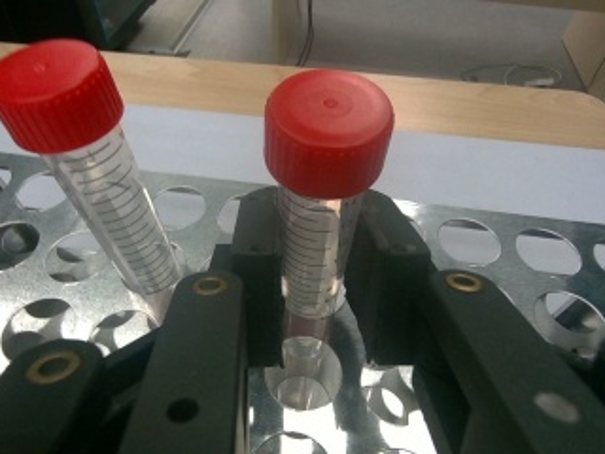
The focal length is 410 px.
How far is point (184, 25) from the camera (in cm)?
182.2
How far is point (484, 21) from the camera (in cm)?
189.2
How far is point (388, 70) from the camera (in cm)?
160.9
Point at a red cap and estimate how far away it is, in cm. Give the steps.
Location: (53, 99)
Endpoints: (3, 122), (106, 70)
Apparent span = sqrt((106 - 3)**2 + (122 - 70)**2) = 115 px
Physical span ~ 2.0 cm
Distance from the camera = focal length * physical span / apparent span = 410 * 2.0 / 115 = 7.1 cm
